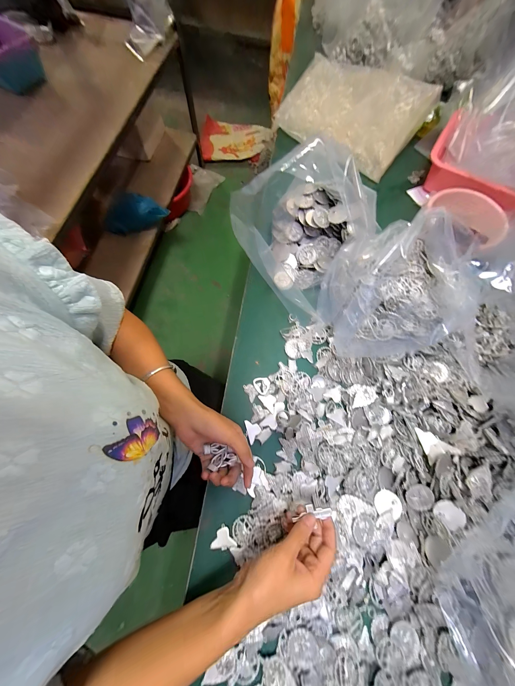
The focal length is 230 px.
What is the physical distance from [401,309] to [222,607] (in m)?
0.43

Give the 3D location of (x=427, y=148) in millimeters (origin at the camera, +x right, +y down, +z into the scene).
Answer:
(459, -527, 611)

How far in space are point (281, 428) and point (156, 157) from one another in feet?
4.97

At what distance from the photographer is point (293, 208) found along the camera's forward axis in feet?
1.43

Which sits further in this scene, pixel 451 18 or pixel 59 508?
pixel 451 18

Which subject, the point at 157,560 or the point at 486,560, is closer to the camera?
the point at 486,560

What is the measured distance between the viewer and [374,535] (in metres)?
0.32

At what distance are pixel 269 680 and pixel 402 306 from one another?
0.50 meters

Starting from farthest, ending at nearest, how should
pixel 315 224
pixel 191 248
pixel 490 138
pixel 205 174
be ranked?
pixel 205 174, pixel 191 248, pixel 490 138, pixel 315 224

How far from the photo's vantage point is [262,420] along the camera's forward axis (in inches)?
14.69

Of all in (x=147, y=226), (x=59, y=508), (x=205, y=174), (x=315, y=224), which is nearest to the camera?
(x=59, y=508)

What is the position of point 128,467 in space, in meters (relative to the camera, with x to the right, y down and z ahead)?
(-0.110, 0.106, 0.193)

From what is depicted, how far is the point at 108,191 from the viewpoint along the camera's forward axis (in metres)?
1.14

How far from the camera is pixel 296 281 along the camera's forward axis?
1.497ft

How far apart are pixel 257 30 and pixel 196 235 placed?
1465 mm

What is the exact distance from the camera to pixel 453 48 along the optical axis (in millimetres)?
630

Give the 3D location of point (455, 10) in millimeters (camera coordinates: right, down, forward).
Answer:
(604, -1015, 689)

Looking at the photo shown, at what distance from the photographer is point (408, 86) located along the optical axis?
0.55m

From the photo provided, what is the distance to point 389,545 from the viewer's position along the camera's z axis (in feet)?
1.03

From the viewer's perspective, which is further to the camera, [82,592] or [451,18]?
[451,18]

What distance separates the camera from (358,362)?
0.41 meters

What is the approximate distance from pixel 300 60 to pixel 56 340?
50.96 inches

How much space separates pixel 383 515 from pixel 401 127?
82.0 cm
